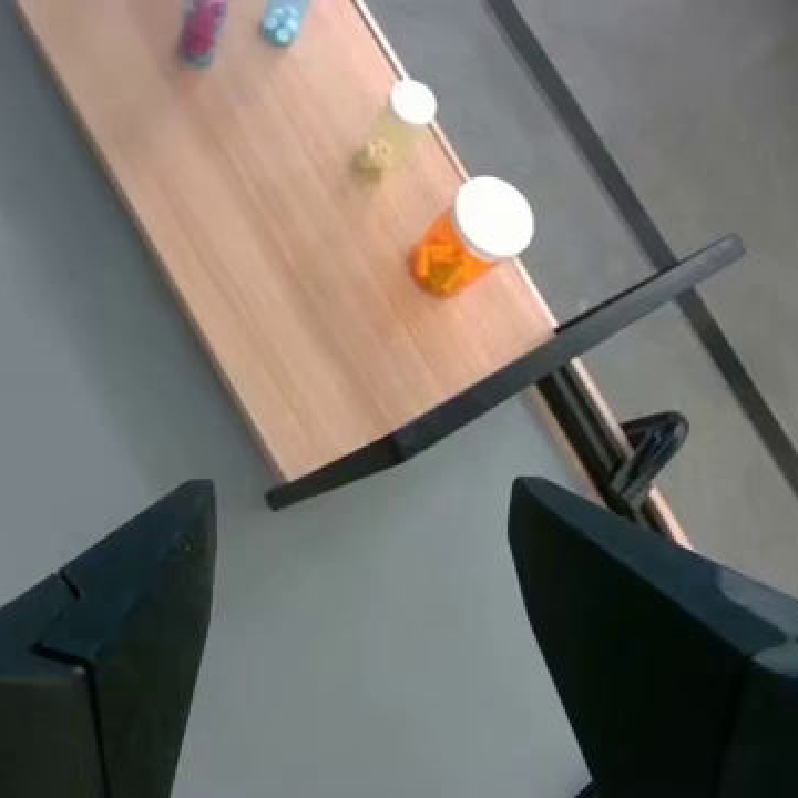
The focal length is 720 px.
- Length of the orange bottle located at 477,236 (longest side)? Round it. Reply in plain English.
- The estimated length of the orange bottle located at 477,236 is 7 centimeters.
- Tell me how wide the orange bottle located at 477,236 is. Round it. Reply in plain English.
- In reality, the orange bottle located at 477,236 is 4 centimeters wide.
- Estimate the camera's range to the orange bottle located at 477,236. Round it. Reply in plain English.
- Looking through the camera, the orange bottle located at 477,236 is about 36 centimeters away.
